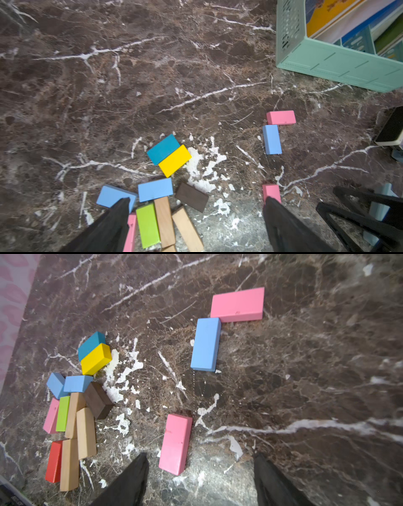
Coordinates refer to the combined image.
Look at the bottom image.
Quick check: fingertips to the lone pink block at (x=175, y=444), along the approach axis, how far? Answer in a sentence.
The approach depth from the fingertips to the lone pink block at (x=175, y=444) is about 0.056 m.

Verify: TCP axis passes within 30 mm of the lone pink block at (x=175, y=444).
no

